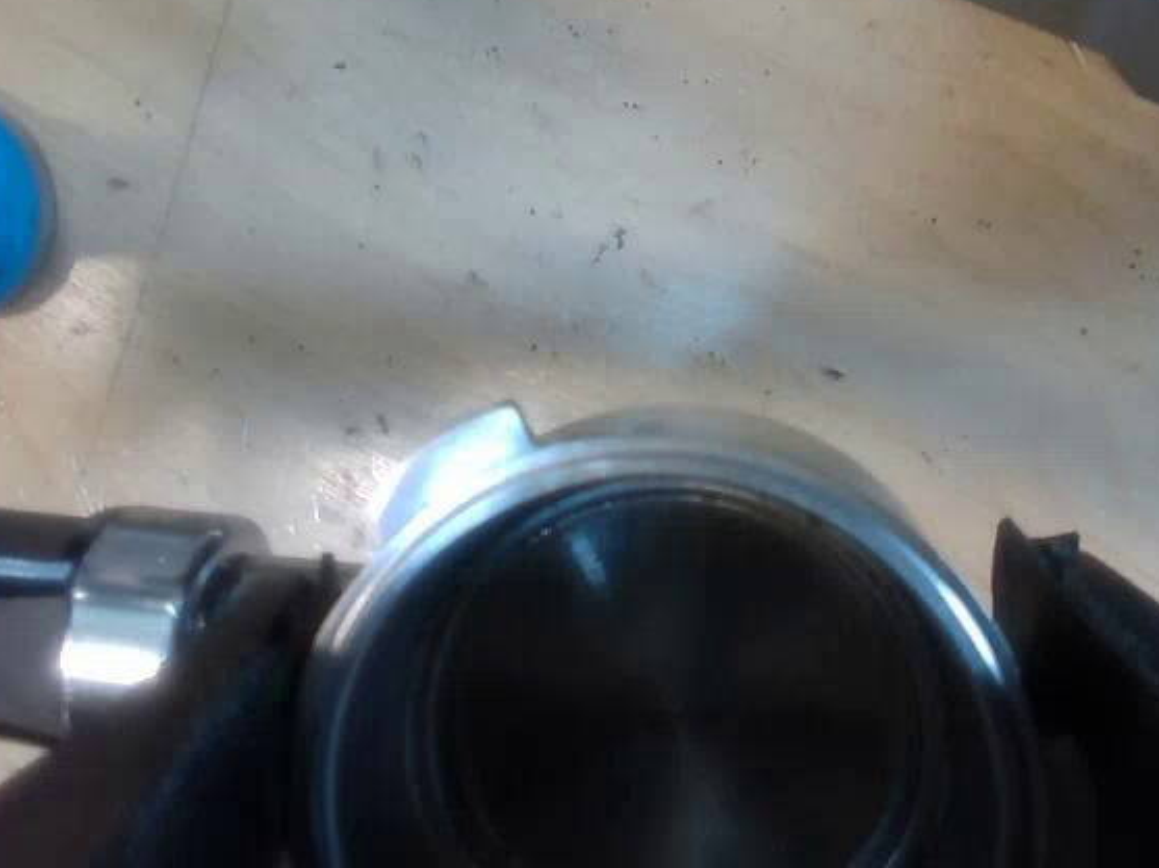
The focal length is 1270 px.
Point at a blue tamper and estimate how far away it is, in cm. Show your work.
Pixel: (1, 202)
Edges: (12, 128), (12, 298)
Size in the image = 298 − 128 = 170 px
Actual size ≈ 3.6 cm
Distance = focal length × actual size ÷ size in the image = 1270 × 3.6 ÷ 170 = 26.9 cm
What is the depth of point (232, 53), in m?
0.27
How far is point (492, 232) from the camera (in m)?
0.27
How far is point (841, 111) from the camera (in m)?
0.25
